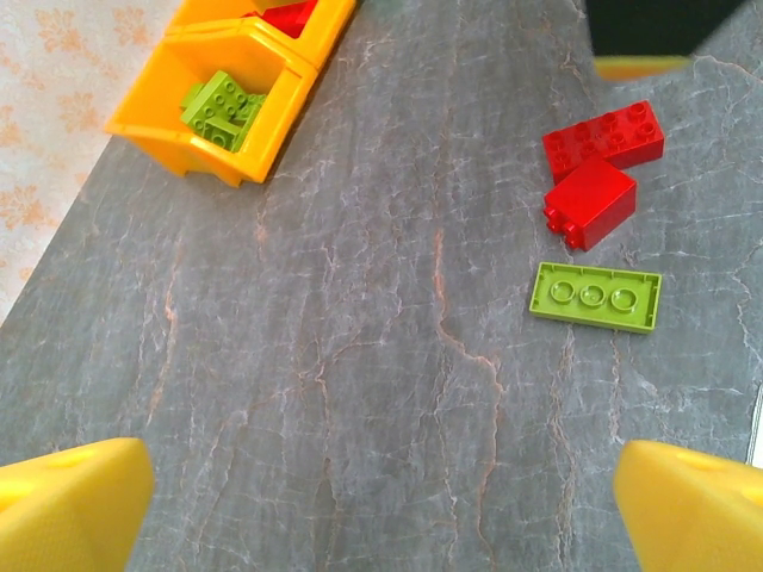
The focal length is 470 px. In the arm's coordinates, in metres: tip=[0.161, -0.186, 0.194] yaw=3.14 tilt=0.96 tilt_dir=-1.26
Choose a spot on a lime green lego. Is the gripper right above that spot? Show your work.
Lime green lego: pixel (581, 294)
Going straight down, the gripper lands at: (529, 487)
Gap right in the image ≈ 0.044 m
Gap up in the image ≈ 0.099 m
Image right, in the arm's axes = (cos(yaw), sin(yaw)) = (cos(3.14), sin(3.14)) = (-1.000, 0.002)
Image up, in the arm's axes = (-sin(yaw), cos(yaw)) = (-0.002, -1.000)
Move = gap right × image right + gap up × image up = 0.044 × (-1.000, 0.002) + 0.099 × (-0.002, -1.000) = (-0.044, -0.099) m
Target = tip + move = (0.161, -0.186) + (-0.044, -0.099) = (0.117, -0.285) m
Distance to move = √((-0.044)² + (-0.099)²) = 0.108 m
Lined up (within 0.02 m)? 0.108 ≥ 0.02, so no
